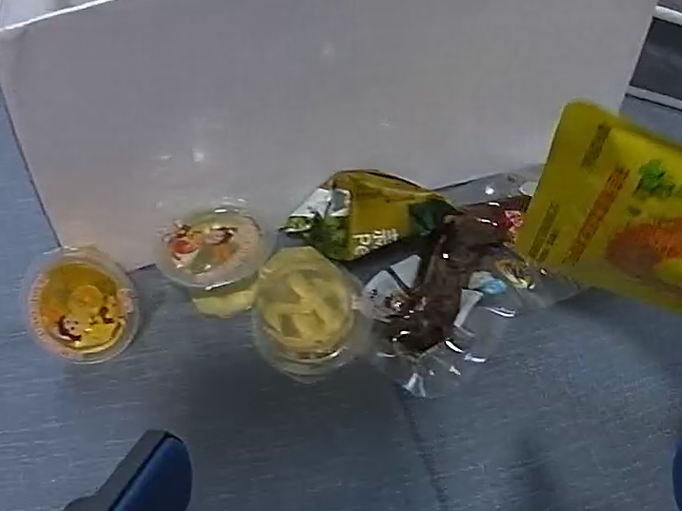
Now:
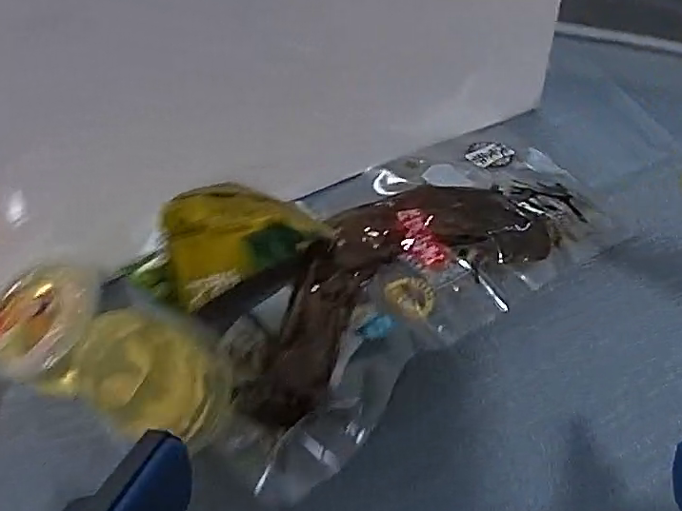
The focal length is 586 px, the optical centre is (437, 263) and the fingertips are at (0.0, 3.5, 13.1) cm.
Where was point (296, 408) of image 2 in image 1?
[429, 338]
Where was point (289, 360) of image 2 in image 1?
[422, 305]
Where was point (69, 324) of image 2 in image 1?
[251, 253]
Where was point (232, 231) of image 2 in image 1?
[401, 199]
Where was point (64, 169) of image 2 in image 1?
[229, 138]
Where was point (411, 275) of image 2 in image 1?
[514, 257]
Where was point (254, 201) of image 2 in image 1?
[406, 184]
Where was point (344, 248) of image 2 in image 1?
[464, 232]
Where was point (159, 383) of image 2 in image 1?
[315, 312]
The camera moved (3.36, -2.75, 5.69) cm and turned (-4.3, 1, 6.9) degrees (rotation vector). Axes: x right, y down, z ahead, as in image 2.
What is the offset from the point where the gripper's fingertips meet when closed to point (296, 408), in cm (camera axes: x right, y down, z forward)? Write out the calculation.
Match in image 1: (429, 338)
Lens distortion: small
With the camera's turn undone = (429, 338) rotated by (4.3, -1, -6.9) degrees = (425, 295)
Shift in x = 425 - 296 = 129 px
Pixels from centre = 425 - 437 = -12 px
Depth = (focal length * move right - pixels from centre * move ahead) / shift = (586 * 3.36 - (-12) * 5.69) / 129 = (1968.96 - (-68.28)) / 129 = 2037.24 / 129 = 15.8 cm
Right of the camera ~ -4.0 cm
Down from the camera ~ 4.1 cm
From the fingertips = (right, down, depth) - fingertips = (-4.0, 4.1, 15.8) - (0.0, 3.5, 13.1) = (-4.0, 0.6, 2.7) cm
Is that point where the fingertips would close? no
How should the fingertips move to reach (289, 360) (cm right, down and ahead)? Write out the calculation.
Match in image 1: (422, 305)
Lens distortion: small
With the camera's turn undone = (422, 305) rotated by (4.3, -1, -6.9) degrees = (414, 263)
Shift in x = 414 - 289 = 125 px
Pixels from centre = 414 - 437 = -23 px
Depth = (focal length * move right - pixels from centre * move ahead) / shift = (586 * 3.36 - (-23) * 5.69) / 125 = (1968.96 - (-130.87)) / 125 = 2099.83 / 125 = 16.8 cm
Right of the camera ~ -4.4 cm
Down from the camera ~ 2.9 cm
From the fingertips = (right, down, depth) - fingertips = (-4.4, 2.9, 16.8) - (0.0, 3.5, 13.1) = (-4.4, -0.6, 3.7) cm
Is that point where the fingertips would close? no
